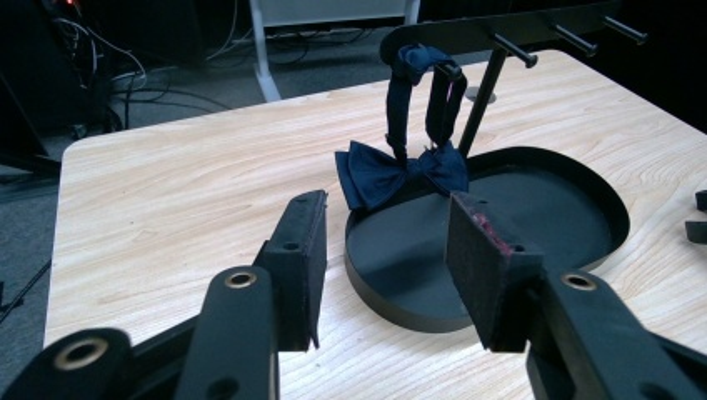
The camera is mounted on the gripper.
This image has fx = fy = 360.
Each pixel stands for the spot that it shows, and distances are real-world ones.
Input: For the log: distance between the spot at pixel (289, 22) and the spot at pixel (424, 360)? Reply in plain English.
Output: Between the spot at pixel (289, 22) and the spot at pixel (424, 360), the distance is 1615 millimeters.
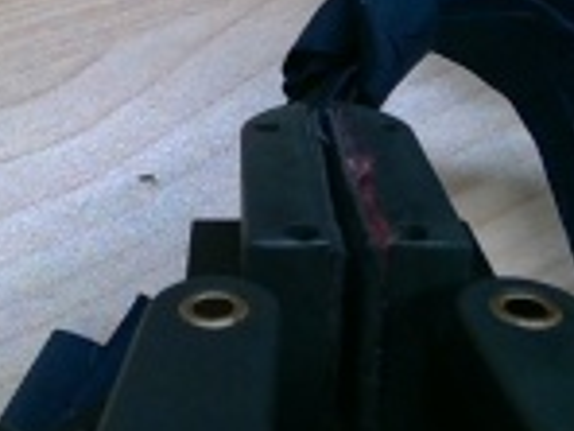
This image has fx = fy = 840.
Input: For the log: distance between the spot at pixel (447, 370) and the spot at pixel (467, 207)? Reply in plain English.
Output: Between the spot at pixel (447, 370) and the spot at pixel (467, 207), the distance is 64 millimeters.
